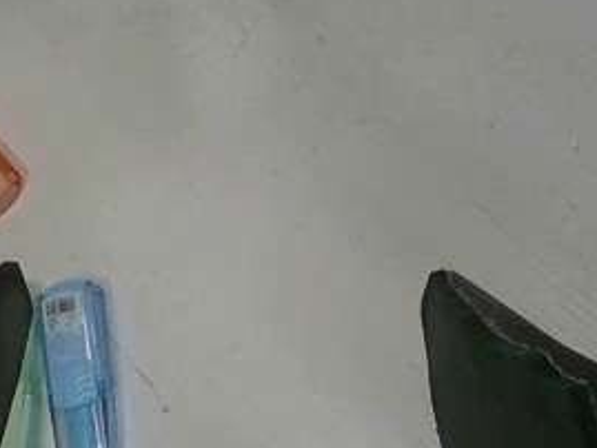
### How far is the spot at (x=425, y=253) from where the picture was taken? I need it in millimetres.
312mm

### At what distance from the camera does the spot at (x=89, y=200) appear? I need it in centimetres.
35.6cm

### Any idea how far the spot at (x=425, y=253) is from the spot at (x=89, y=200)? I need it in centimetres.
14.0cm

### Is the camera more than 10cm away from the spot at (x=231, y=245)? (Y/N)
Y

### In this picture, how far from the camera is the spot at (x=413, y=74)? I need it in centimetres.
33.0cm

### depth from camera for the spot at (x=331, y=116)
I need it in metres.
0.336m

